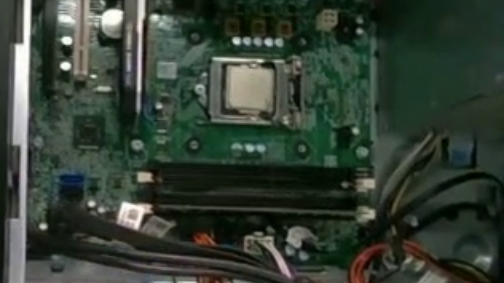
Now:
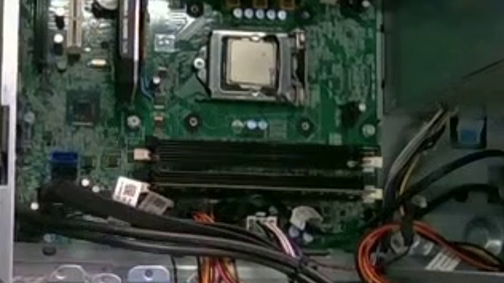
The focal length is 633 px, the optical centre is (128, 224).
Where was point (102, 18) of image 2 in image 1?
[107, 47]
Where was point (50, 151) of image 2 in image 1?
[57, 173]
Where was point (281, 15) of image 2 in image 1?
[278, 42]
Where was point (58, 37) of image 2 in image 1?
[65, 65]
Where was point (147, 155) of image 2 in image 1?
[150, 178]
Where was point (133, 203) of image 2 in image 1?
[136, 227]
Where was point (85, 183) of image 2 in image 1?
[91, 204]
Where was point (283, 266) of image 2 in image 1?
out of view
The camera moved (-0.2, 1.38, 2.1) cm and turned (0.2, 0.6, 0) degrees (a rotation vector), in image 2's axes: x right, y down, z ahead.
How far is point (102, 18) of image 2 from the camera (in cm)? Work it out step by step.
Same point in image 1: (107, 47)
Lens distortion: small
With the camera's turn undone = (107, 47) rotated by (-0.2, -0.6, 0) degrees = (100, 49)
Disparity in y = 49 - 18 = 31 px
Pixels from centre = 49 - 224 = -175 px
Depth = (focal length · move down - pixels from centre · move ahead) / disparity = (633 · 1.38 - (-175) · 2.1) / 31 = (873.54 - (-367.5)) / 31 = 1241.04 / 31 = 40.0 cm
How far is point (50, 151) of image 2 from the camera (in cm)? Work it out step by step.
Same point in image 1: (57, 173)
Lens distortion: small
With the camera's turn undone = (57, 173) rotated by (-0.2, -0.6, 0) degrees = (50, 175)
Disparity in y = 175 - 151 = 24 px
Pixels from centre = 175 - 224 = -49 px
Depth = (focal length · move down - pixels from centre · move ahead) / disparity = (633 · 1.38 - (-49) · 2.1) / 24 = (873.54 - (-102.9)) / 24 = 976.44 / 24 = 40.7 cm
